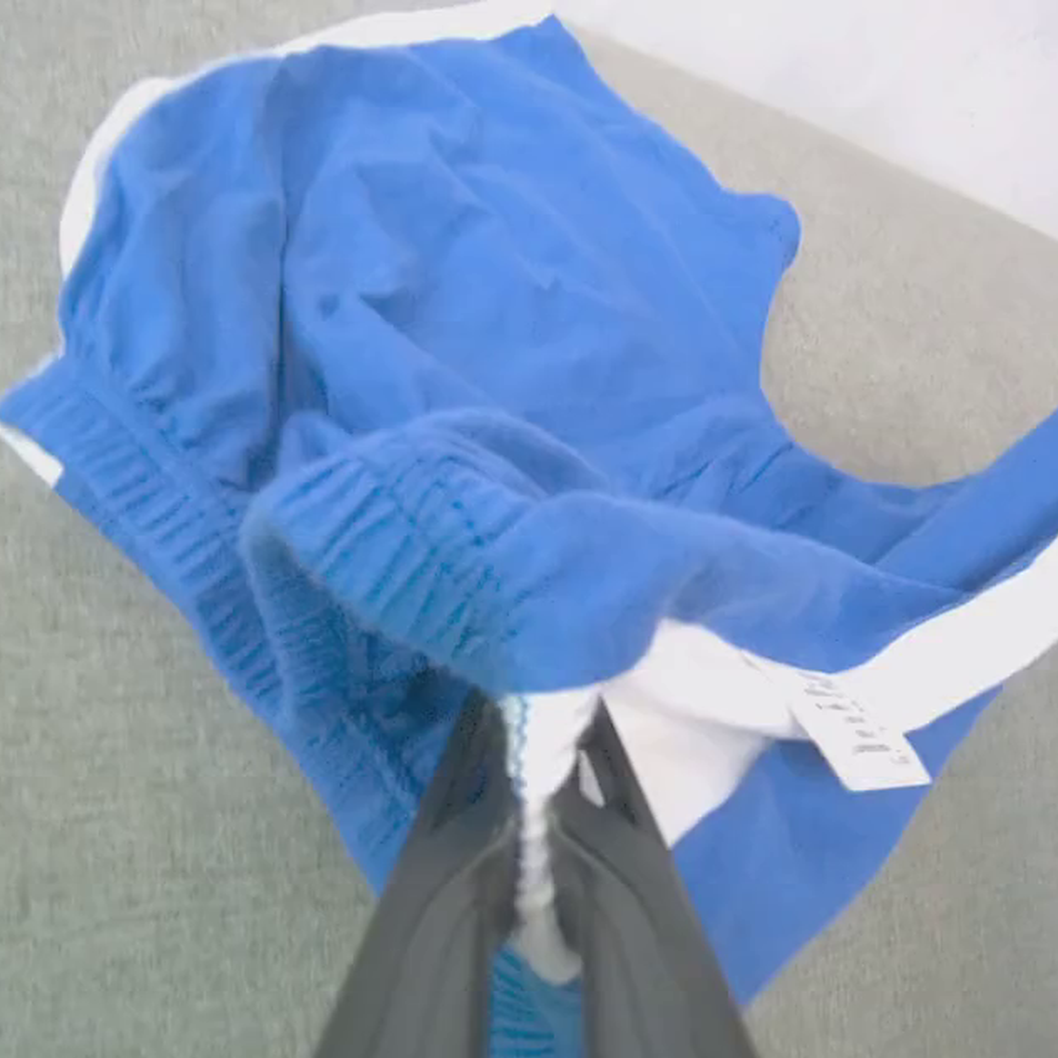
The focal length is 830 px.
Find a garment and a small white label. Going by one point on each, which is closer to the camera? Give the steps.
Garment: pixel (288, 437), depth ≈ 17.1 cm
Small white label: pixel (869, 750), depth ≈ 13.4 cm
Comparison: 13.4 < 17.1
Closer to the camera: small white label
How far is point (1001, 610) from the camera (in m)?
0.17
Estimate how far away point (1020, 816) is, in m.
0.31
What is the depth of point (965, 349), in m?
0.42
